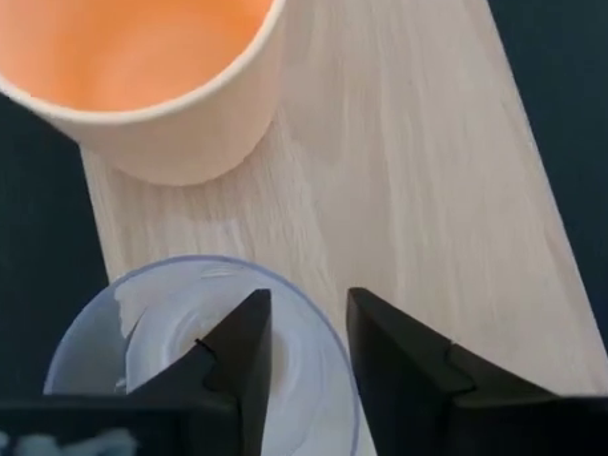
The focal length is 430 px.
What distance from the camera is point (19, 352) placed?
203 millimetres

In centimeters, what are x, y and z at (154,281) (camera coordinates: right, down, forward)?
(-6.3, 2.2, 17.7)

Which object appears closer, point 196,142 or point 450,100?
point 196,142

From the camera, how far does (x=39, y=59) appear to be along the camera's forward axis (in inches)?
5.34

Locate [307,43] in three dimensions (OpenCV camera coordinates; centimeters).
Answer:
(0.1, -8.6, 20.2)

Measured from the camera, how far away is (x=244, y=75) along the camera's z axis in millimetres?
104

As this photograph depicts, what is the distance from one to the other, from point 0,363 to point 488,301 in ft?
0.769

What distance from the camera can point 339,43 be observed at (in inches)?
8.01

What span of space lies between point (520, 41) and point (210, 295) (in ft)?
0.614

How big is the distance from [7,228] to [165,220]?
0.336ft

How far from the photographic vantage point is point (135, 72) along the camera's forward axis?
187mm

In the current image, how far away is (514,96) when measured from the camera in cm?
20.8

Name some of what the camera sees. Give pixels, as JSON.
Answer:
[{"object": "clear glass cup", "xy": [172, 350]}]

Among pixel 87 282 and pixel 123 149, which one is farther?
pixel 87 282

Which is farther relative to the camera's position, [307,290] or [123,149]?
[307,290]

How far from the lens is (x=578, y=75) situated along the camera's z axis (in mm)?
214

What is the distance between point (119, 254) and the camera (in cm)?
17.7

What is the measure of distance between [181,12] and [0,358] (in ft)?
0.622
